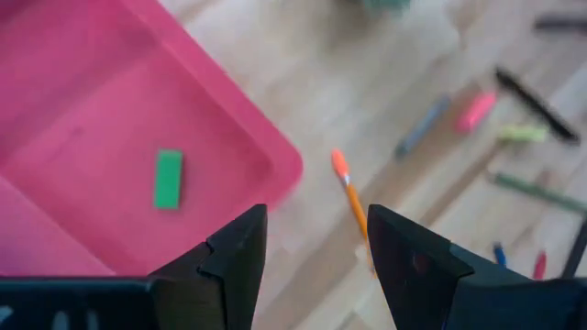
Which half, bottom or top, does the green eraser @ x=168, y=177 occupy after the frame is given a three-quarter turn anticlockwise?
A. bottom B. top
B
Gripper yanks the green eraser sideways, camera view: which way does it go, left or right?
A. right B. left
A
